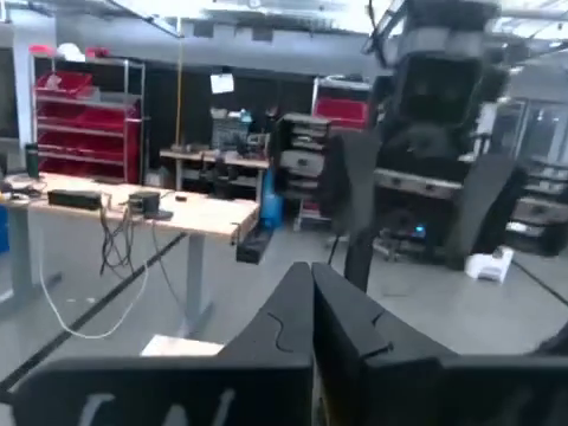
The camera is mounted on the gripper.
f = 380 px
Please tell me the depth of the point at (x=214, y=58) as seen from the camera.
4.863 m.
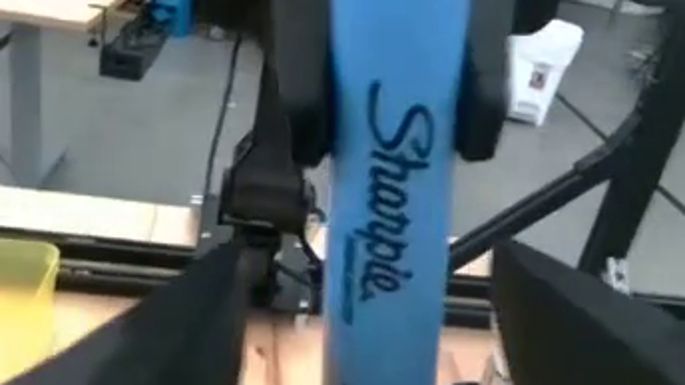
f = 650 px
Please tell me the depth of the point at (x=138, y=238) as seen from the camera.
0.723 m.
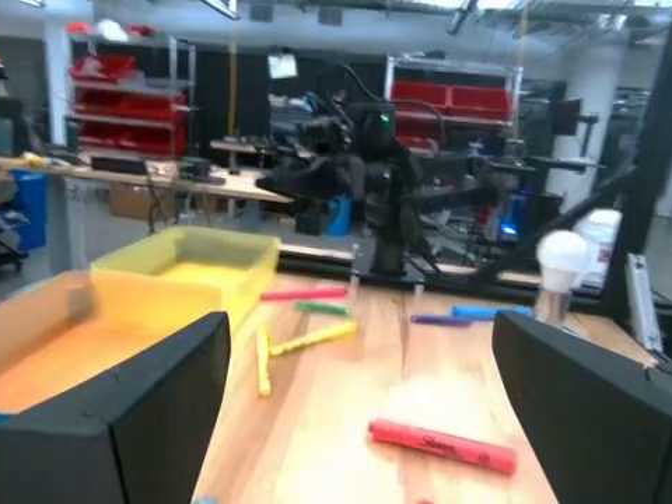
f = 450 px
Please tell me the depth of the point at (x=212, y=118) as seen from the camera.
5.020 m.
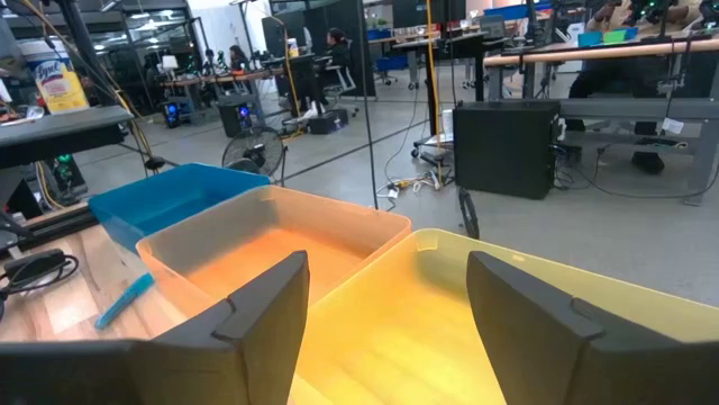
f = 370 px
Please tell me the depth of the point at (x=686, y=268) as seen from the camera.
1.544 m.
